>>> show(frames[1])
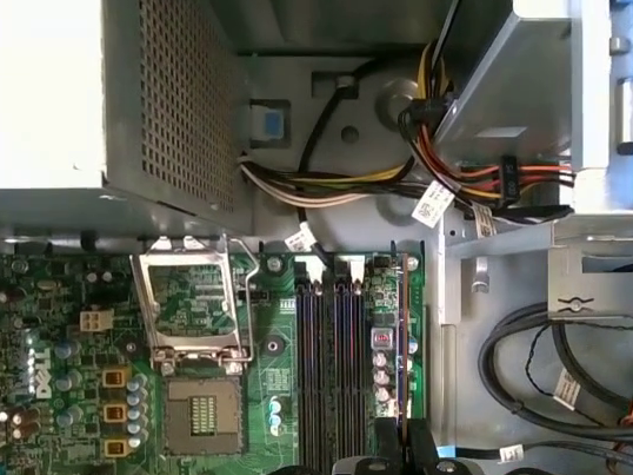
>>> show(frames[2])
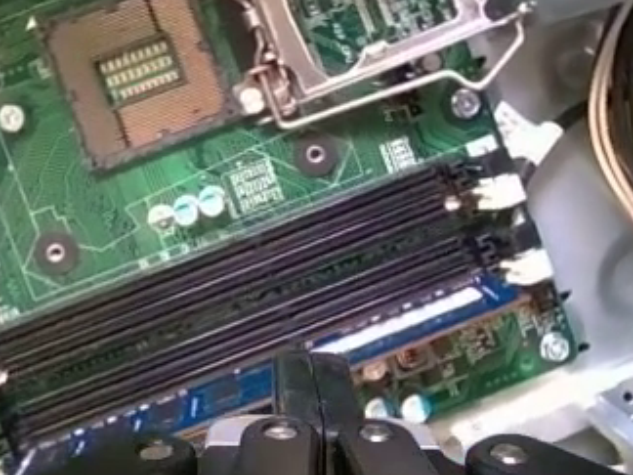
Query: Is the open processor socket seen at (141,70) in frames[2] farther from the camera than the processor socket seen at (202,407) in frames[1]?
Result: No.
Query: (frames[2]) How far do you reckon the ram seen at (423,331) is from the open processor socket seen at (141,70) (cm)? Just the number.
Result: 9.8
